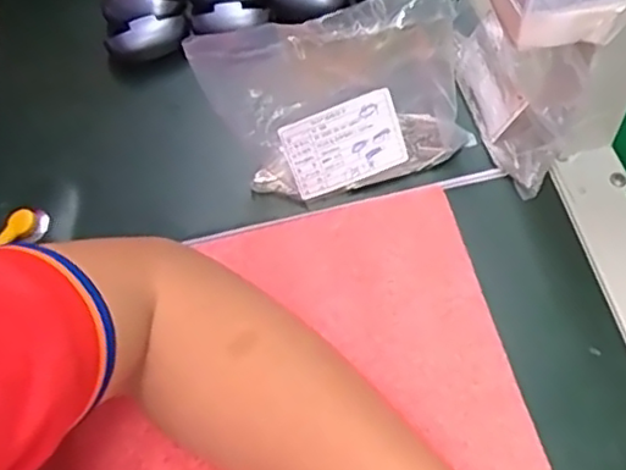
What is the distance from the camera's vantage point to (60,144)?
1.647 feet

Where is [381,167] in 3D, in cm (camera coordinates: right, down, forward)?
(4.3, -4.2, 44.8)

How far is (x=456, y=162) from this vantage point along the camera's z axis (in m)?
0.46

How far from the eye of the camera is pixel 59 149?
1.639ft

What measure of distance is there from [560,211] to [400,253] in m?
0.10

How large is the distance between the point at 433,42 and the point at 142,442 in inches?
10.25

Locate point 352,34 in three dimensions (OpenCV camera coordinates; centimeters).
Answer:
(2.1, -10.8, 38.3)

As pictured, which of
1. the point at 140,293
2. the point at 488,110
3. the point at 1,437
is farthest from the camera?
the point at 488,110

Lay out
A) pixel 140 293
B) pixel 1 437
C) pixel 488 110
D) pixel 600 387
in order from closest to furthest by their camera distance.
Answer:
pixel 1 437
pixel 140 293
pixel 600 387
pixel 488 110

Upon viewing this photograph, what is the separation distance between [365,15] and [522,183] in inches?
5.86

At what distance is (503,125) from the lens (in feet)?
1.44

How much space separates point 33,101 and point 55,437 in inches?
12.02

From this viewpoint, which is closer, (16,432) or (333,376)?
(16,432)

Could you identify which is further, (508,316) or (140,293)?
(508,316)

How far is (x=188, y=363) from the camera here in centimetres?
33.2

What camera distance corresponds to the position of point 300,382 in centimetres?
33.6

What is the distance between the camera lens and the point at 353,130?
43.2 cm

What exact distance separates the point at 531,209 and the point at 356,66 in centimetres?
14.0

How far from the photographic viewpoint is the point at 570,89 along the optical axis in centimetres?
37.8

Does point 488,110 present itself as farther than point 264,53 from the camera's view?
Yes

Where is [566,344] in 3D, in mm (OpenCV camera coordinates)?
(139, 60, 396)

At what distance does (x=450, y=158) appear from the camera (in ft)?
1.51

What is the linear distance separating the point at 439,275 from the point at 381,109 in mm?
104
